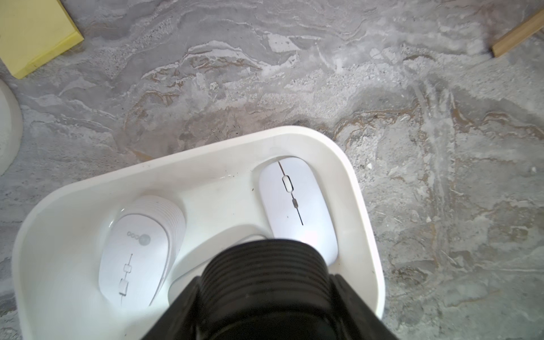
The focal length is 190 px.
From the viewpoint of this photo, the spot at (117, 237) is 16.6 centimeters away.
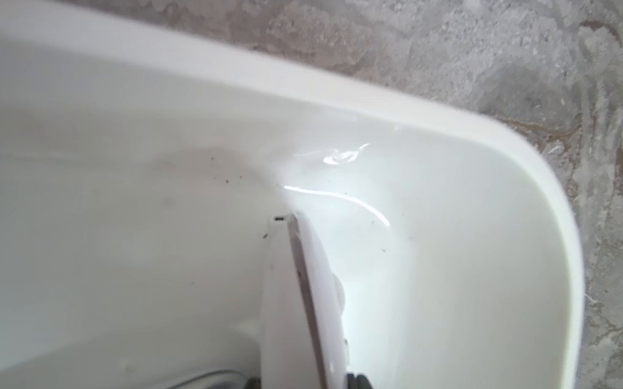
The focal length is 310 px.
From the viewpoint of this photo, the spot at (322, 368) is 6.5 centimeters away.
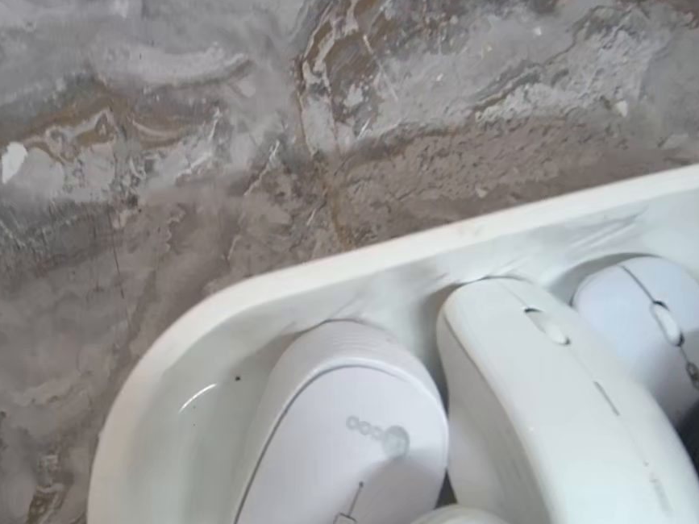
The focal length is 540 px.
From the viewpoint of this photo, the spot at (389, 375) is 16.1 centimeters away.
